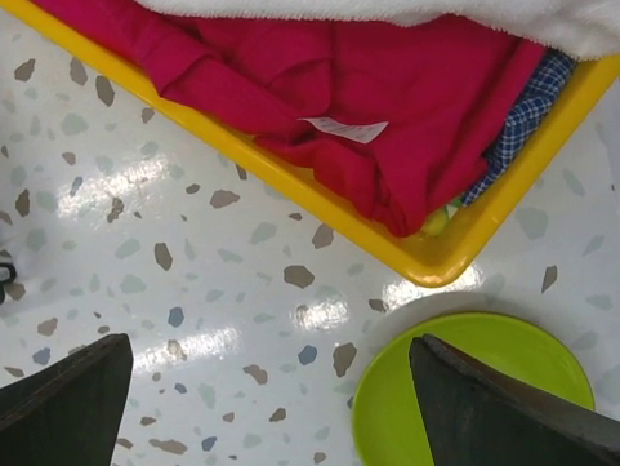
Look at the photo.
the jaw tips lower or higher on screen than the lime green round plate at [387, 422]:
higher
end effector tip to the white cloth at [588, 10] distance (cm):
20.4
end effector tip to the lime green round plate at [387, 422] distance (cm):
22.9
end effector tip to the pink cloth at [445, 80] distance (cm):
18.0
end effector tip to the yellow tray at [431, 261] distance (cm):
15.9
